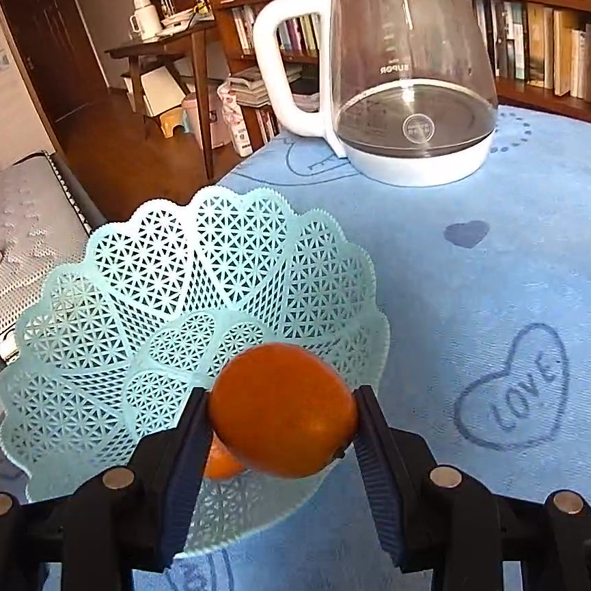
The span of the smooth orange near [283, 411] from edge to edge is 1.5 inches.
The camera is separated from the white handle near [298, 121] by 14.1 inches.
